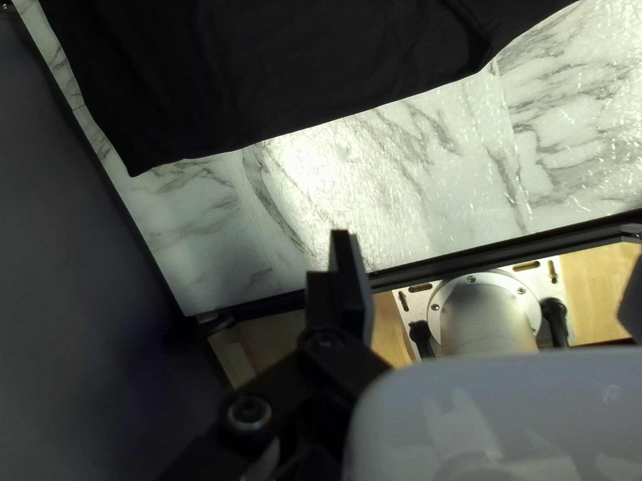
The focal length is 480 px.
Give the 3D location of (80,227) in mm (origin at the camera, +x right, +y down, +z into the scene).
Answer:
(-296, -16, 577)

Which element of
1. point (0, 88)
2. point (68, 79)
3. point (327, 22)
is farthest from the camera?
point (68, 79)

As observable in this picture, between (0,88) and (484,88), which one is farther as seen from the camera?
(0,88)

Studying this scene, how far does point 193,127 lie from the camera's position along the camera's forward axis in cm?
54.7

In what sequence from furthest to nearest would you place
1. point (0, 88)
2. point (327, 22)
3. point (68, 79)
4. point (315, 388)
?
point (68, 79), point (0, 88), point (327, 22), point (315, 388)

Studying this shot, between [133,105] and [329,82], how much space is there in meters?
0.229

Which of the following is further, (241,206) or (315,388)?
(241,206)

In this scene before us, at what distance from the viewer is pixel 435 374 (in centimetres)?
7.5

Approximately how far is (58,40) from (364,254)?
0.431 m

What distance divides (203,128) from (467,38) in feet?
0.948

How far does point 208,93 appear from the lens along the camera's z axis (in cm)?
53.0

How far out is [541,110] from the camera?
0.483m

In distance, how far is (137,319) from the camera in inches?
24.55

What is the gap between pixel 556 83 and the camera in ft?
1.546

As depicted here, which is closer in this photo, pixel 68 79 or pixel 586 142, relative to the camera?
pixel 586 142

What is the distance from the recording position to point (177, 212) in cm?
60.8

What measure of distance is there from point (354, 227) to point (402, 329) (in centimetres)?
15.4

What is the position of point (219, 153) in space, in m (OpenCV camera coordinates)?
(-0.120, -0.102, 0.563)

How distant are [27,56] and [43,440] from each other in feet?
1.429

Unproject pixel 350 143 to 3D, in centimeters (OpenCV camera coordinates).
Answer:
(3.1, -10.6, 53.1)

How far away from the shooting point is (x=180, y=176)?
58.5 centimetres

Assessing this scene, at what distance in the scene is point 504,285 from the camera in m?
0.552

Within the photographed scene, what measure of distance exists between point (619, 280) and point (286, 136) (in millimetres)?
400
